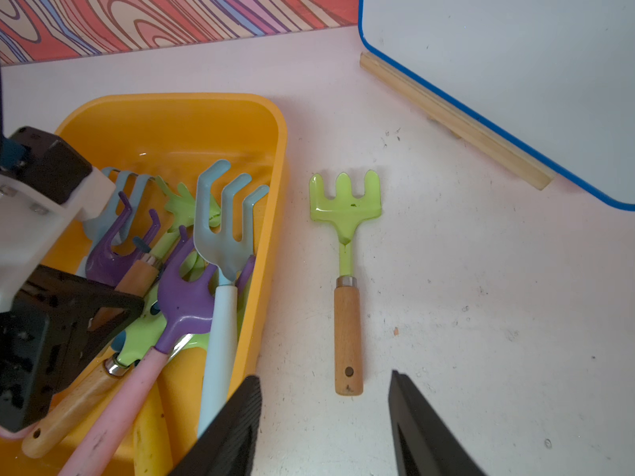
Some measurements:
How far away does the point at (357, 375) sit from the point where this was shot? 20.6 cm
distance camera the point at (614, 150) 17.5 cm
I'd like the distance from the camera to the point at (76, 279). 19.4 cm
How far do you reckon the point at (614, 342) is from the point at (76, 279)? 40.9 cm
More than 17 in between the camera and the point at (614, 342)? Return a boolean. False
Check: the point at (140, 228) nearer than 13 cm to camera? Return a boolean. False
